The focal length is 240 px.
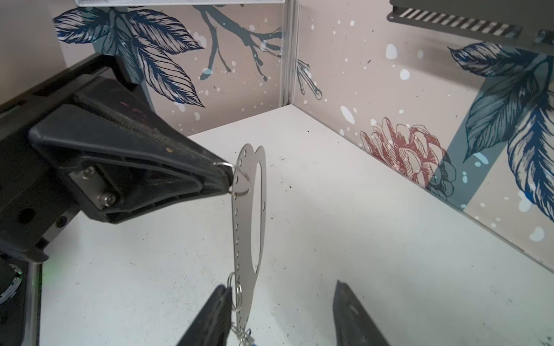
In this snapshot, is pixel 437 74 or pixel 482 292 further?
pixel 437 74

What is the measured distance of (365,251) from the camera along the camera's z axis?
0.436 metres

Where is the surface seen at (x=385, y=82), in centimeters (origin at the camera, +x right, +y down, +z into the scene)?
(28.0, -21.9, 59.1)

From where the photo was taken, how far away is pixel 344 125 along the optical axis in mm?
741

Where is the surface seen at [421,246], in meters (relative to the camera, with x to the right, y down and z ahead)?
(0.273, 0.128, 0.447)

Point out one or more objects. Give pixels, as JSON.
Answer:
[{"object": "keyring", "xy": [251, 208]}]

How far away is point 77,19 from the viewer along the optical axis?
1.604 ft

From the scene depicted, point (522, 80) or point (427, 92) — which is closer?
point (522, 80)

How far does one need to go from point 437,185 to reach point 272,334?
493 mm

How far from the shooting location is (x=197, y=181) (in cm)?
11.8

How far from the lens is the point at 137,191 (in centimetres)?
13.8

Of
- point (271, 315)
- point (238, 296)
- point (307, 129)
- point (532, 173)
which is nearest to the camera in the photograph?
point (238, 296)

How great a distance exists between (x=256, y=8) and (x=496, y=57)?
597 mm

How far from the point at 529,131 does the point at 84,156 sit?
61.9 centimetres

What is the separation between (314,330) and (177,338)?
189 millimetres

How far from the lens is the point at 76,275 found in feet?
1.293

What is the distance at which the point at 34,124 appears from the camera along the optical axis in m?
0.101

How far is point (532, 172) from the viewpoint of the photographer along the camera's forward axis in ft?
1.386
